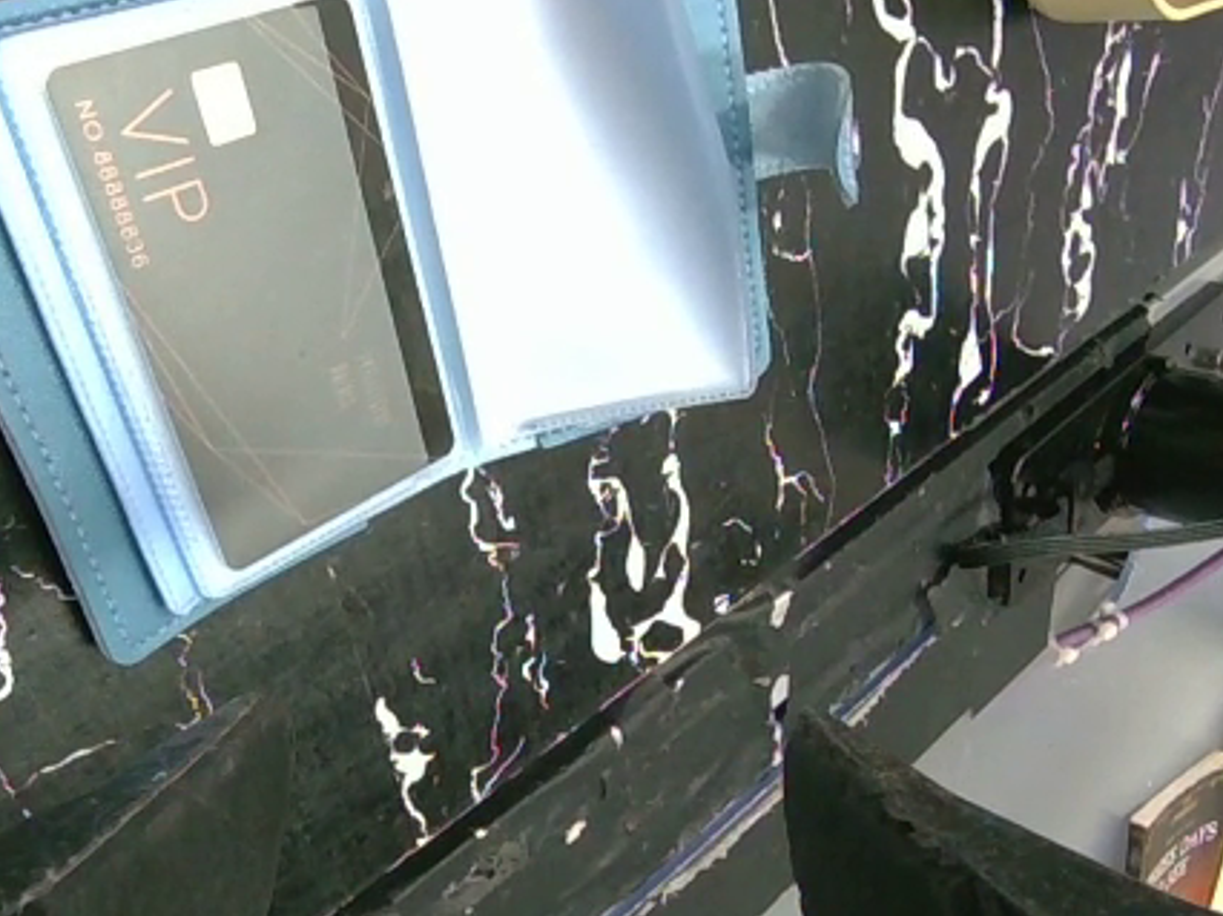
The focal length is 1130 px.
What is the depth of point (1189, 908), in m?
0.079
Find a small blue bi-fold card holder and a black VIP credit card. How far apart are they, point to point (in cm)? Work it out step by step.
Small blue bi-fold card holder: pixel (314, 228), depth ≈ 19.0 cm
Black VIP credit card: pixel (225, 145), depth ≈ 17.6 cm
Difference across the image ≈ 1.4 cm
Depth difference = 19.0 - 17.6 = 1.4 cm
Distance = √(difference across the image² + depth difference²) = √(1.4² + 1.4²) = 2.0 cm
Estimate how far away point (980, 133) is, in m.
0.344
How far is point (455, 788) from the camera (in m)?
0.273
